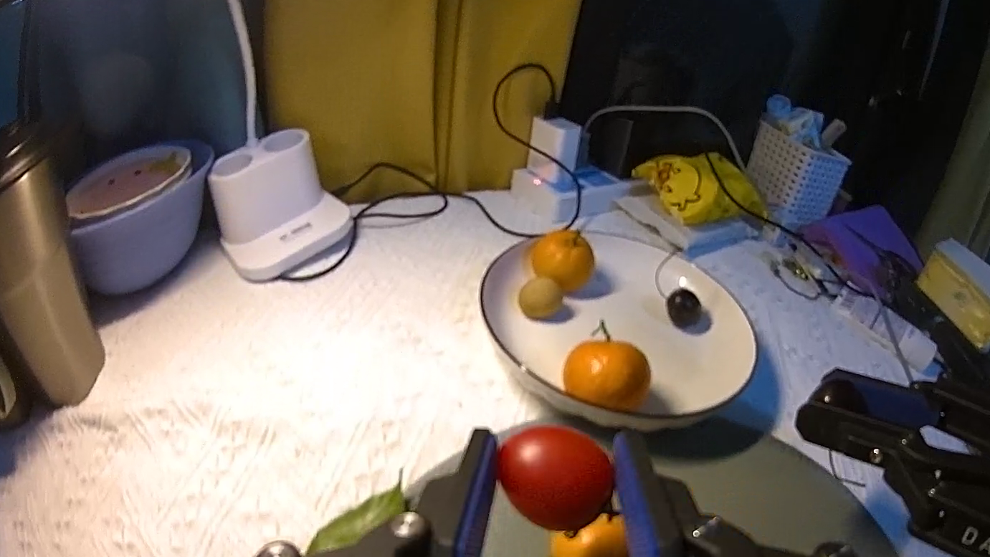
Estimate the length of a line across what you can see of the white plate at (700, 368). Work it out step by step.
Real size ~ 16.7 cm
Edge pixels: (481, 287), (750, 376)
Apparent size = sqrt((750 - 481)**2 + (376 - 287)**2) = 283 px
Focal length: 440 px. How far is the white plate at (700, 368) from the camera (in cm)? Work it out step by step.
Distance = focal length * real size / apparent size = 440 * 16.7 / 283 = 26.0 cm
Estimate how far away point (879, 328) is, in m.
0.334
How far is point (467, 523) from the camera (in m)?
0.081
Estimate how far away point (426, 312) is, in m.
0.274
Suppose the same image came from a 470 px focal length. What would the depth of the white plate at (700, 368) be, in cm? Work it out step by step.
Distance = focal length * real size / apparent size = 470 * 16.7 / 283 = 27.7 cm
